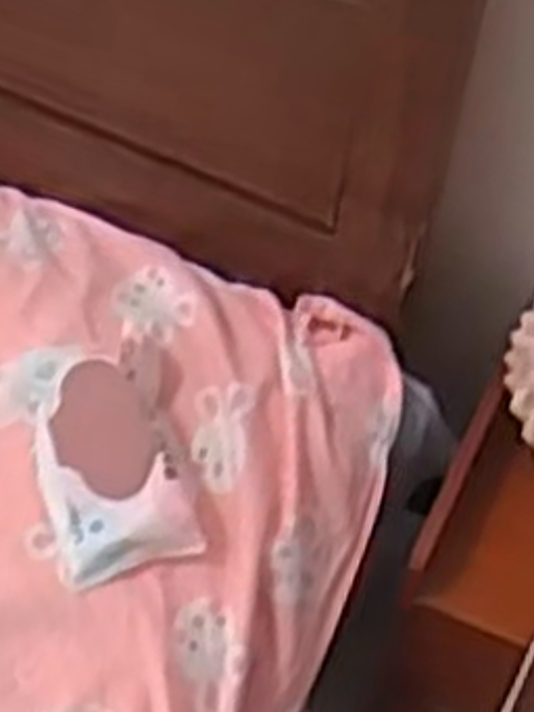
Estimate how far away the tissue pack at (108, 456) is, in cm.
106.9
